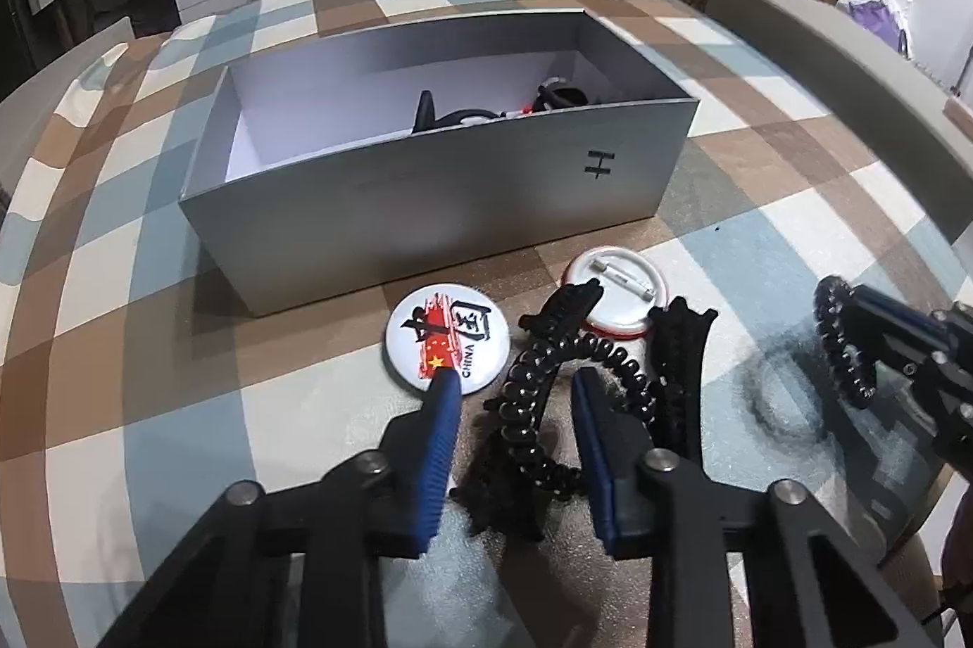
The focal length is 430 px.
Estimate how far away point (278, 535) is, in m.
0.06
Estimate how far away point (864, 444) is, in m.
0.13
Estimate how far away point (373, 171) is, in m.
0.12
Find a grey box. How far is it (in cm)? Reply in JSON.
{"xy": [312, 195], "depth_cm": 11.6}
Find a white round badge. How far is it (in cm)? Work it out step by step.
Position in the image: (445, 325)
Opposite edges: (386, 331), (510, 343)
Span in the image = √((510 − 386)² + (343 − 331)²) = 125 px
Real span ≈ 4.3 cm
Depth = focal length × real span ÷ span in the image = 430 × 4.3 ÷ 125 = 14.8 cm
